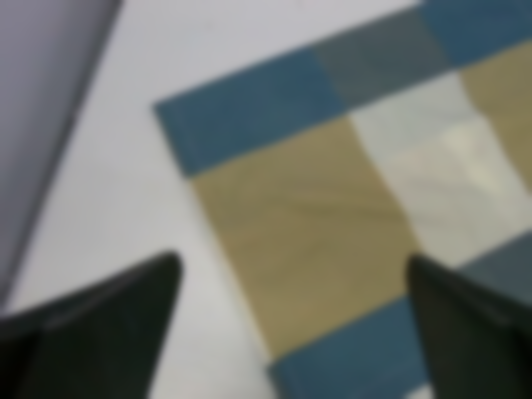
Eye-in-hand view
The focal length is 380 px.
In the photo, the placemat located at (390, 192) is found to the right of the gripper.
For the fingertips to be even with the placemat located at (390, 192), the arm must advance 18 cm.
